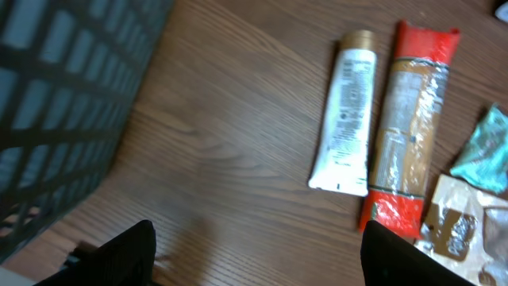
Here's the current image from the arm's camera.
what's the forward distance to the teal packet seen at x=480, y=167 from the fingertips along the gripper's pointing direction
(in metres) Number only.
0.245

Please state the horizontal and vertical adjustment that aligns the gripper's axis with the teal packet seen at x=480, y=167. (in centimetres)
right by 32.5; down by 11.9

